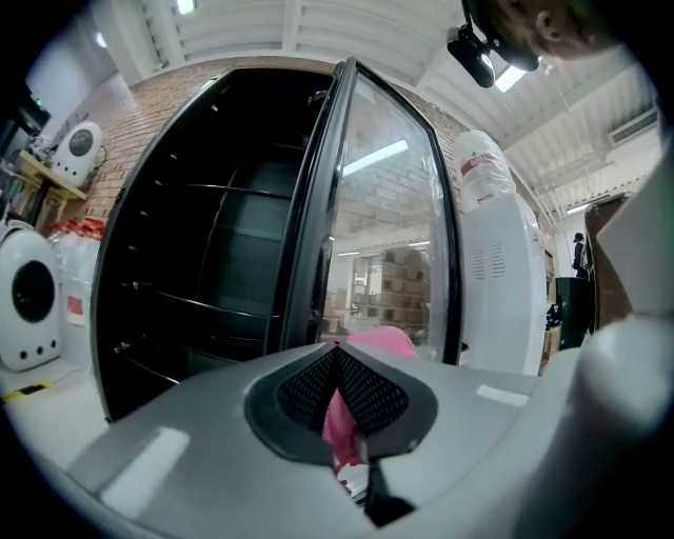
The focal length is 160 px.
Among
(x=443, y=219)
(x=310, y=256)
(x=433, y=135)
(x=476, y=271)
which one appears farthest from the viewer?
(x=476, y=271)

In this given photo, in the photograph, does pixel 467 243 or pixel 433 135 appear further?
pixel 467 243

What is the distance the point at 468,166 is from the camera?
1.832 feet

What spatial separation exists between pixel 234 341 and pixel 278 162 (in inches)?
25.01

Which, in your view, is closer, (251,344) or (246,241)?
(251,344)

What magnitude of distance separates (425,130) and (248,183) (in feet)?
2.14

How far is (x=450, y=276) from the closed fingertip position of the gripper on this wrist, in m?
0.32

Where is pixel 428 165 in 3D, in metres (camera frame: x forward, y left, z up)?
(0.370, -0.256, 0.284)

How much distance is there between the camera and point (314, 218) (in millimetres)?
131

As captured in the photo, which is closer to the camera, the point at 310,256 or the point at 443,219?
the point at 310,256

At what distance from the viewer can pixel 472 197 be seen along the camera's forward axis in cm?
56.0

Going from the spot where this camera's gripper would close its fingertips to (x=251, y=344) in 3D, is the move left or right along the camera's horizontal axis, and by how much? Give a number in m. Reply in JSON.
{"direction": "left", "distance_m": 0.254}

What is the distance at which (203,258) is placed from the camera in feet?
1.37

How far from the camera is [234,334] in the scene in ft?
1.29

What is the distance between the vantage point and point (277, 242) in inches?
19.19

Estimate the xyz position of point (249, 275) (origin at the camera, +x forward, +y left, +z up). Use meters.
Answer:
(0.451, 0.271, -0.028)

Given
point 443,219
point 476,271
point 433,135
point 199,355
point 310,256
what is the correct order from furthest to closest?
1. point 476,271
2. point 433,135
3. point 443,219
4. point 199,355
5. point 310,256

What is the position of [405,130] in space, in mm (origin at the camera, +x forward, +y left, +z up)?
(343, -191, 381)

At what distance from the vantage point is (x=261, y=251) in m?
0.47

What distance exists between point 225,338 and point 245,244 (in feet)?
0.96

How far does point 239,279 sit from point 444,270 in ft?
1.84

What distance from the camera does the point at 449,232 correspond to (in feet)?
1.10

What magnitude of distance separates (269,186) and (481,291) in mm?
867

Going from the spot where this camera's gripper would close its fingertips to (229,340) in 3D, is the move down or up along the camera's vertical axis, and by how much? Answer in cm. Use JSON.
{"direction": "down", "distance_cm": 16.3}

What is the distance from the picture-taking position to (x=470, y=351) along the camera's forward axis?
449 mm

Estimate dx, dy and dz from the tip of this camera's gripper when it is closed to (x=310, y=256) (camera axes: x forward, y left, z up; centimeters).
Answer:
(1.6, 3.0, 6.1)

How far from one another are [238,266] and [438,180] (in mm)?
641
